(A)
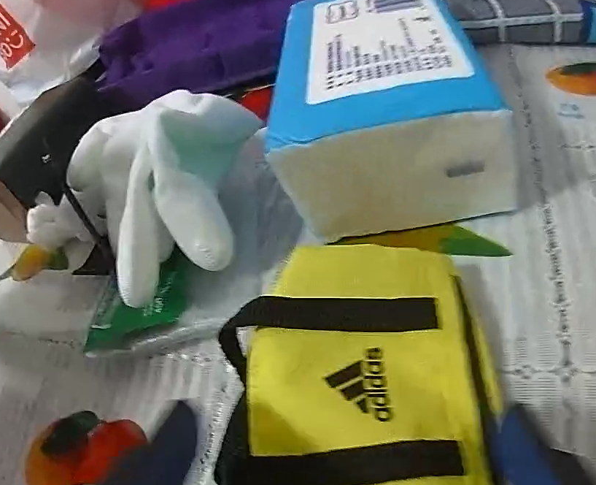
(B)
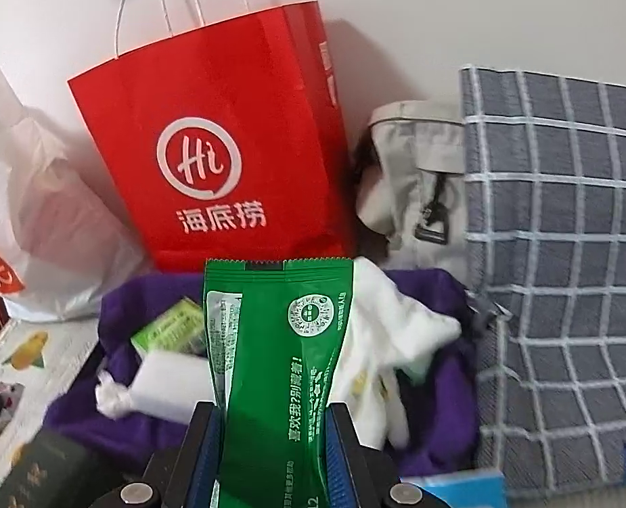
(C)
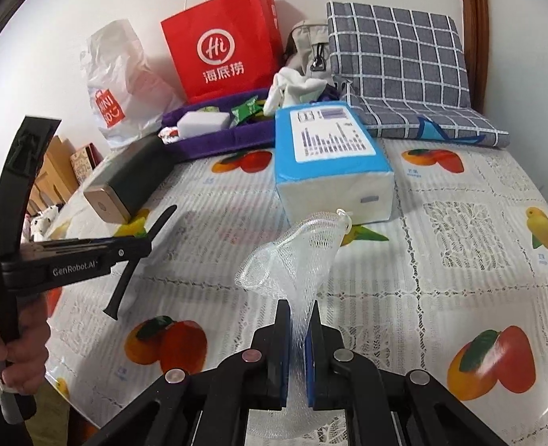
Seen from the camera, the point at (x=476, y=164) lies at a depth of 23.1 cm.
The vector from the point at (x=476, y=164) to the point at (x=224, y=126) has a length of 37.5 cm.
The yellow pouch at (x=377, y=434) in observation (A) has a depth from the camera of 10.3 cm.
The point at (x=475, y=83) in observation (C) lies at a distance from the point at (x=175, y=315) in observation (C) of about 76.5 cm.
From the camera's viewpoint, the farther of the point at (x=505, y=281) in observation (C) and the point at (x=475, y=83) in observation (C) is the point at (x=475, y=83) in observation (C).
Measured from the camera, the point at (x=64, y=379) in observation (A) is 19.7 cm away.
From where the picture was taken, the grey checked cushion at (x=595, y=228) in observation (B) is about 27.1 cm away.
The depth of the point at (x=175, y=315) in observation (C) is 17.8 cm.
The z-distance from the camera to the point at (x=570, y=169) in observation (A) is 17.7 cm.
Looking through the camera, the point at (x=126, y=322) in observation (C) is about 18.2 cm away.
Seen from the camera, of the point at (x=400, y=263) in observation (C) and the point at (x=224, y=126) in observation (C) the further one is the point at (x=224, y=126) in observation (C).
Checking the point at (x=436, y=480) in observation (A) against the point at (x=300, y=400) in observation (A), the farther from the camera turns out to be the point at (x=300, y=400) in observation (A).
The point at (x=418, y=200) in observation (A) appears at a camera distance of 17.1 cm.
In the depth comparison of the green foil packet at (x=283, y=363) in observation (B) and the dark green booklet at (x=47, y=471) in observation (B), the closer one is the green foil packet.
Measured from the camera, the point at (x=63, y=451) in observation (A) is 17.0 cm away.
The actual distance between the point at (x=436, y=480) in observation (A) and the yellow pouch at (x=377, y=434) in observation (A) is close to 1.9 cm.
